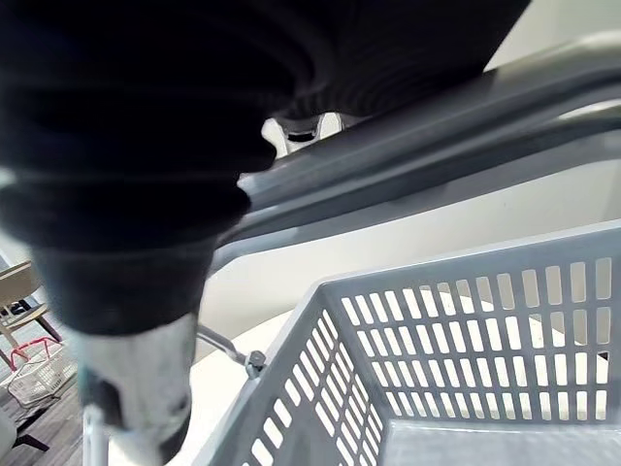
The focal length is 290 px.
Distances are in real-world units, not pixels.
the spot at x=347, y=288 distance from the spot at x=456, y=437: 0.174 meters
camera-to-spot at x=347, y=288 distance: 0.267 meters
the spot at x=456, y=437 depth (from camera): 0.274 meters
